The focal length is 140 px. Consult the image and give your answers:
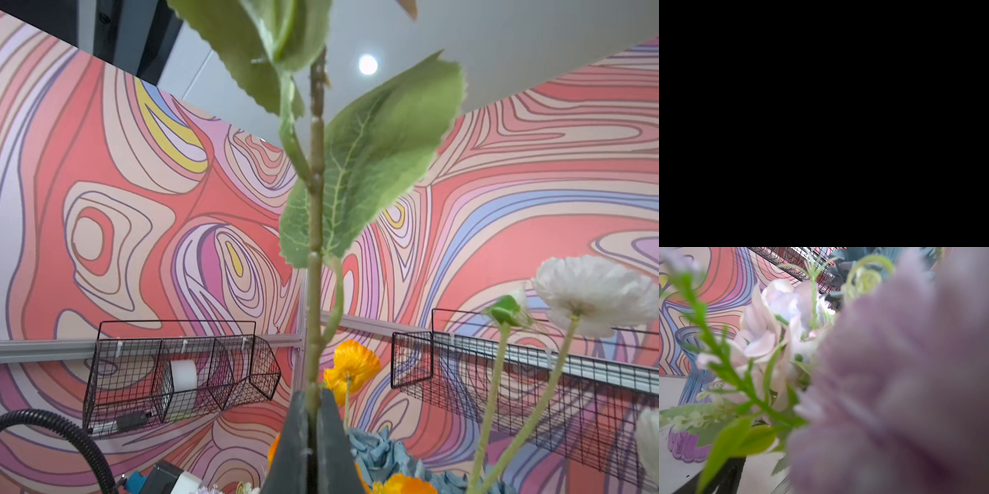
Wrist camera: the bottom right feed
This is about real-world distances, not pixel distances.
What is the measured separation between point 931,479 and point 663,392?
523 millimetres

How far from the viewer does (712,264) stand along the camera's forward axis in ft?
1.11

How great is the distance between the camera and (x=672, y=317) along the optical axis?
0.34 m

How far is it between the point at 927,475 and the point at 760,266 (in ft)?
1.74

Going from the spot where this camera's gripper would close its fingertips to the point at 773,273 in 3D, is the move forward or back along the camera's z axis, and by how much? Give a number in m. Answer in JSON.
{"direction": "forward", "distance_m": 0.328}

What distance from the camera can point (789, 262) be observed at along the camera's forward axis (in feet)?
1.41

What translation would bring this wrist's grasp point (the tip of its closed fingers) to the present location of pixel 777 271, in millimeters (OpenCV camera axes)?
(-142, -346, 331)

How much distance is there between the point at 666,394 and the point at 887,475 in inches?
19.79

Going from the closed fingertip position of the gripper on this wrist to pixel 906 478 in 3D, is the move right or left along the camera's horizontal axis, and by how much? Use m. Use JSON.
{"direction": "right", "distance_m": 0.037}

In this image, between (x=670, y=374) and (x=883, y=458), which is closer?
(x=883, y=458)

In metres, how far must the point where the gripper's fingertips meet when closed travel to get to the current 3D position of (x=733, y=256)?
0.49

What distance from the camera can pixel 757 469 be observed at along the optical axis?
28.4 centimetres

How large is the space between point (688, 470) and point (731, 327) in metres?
0.36

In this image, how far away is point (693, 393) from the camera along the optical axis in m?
0.20

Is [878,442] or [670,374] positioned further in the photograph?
[670,374]

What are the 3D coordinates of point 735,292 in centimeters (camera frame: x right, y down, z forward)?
(-26.7, -22.1, 39.3)

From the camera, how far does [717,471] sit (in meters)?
0.07

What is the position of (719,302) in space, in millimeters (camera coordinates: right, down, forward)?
(-310, -189, 381)

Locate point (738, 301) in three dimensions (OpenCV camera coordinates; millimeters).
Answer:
(-267, -200, 406)

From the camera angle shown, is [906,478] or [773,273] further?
[773,273]

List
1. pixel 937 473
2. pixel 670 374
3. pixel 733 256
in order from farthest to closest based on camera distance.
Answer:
pixel 670 374, pixel 733 256, pixel 937 473

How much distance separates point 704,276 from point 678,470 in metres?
0.42

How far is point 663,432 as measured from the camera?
254mm

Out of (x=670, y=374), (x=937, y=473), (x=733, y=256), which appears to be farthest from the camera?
(x=670, y=374)

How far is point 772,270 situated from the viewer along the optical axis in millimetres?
417

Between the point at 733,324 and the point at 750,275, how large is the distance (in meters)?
0.15

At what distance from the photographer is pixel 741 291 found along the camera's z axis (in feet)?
1.31
